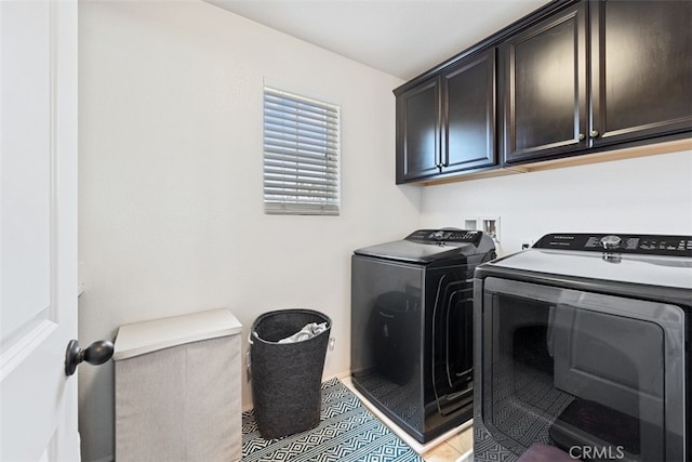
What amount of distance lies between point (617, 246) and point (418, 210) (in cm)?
142

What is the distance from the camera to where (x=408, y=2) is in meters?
1.59

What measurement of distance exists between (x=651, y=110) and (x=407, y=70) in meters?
1.59

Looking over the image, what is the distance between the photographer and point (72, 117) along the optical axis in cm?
67

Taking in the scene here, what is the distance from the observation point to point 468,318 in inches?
68.4

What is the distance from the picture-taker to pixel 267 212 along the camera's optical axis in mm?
1862

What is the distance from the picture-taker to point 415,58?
7.00ft

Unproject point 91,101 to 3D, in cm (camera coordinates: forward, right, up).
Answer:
(137, -123, 63)

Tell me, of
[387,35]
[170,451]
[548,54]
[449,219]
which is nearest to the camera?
[170,451]

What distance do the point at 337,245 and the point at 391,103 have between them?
51.3 inches

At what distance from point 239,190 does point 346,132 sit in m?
0.93

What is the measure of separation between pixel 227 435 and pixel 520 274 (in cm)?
152

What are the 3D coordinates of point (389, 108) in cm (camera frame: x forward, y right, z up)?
(240, 37, 104)

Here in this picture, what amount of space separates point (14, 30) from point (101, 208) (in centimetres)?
123

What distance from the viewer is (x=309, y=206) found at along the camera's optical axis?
2.02 meters

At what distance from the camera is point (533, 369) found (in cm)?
108

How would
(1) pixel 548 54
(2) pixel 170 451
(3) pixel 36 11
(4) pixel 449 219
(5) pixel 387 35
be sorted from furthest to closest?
(4) pixel 449 219 → (5) pixel 387 35 → (1) pixel 548 54 → (2) pixel 170 451 → (3) pixel 36 11

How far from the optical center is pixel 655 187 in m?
1.43

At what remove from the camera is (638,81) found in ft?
3.99

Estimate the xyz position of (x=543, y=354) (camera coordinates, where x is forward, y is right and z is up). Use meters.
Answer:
(1.05, 0.73, -0.46)

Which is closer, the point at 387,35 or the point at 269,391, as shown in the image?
the point at 269,391

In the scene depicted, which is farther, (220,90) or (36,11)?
(220,90)

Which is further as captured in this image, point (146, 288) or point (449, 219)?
point (449, 219)
